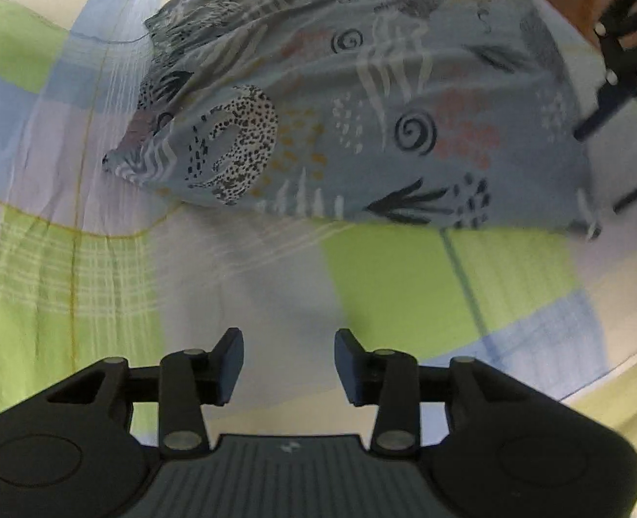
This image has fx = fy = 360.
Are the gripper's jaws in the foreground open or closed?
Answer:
The jaws are open, with nothing between their tips.
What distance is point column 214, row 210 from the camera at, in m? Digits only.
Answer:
0.244
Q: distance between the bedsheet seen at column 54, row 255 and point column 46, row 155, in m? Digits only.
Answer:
0.102
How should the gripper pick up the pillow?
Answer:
Pinch a fold of the fabric near an edge or corner, then lift it slowly.
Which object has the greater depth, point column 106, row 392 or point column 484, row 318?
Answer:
point column 484, row 318
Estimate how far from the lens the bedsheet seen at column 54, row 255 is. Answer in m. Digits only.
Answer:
0.209
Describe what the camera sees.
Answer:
A grey-blue patterned pillow lies on a green, blue and white checked sheet, with an open black gripper in the foreground and part of another black device at the upper right.
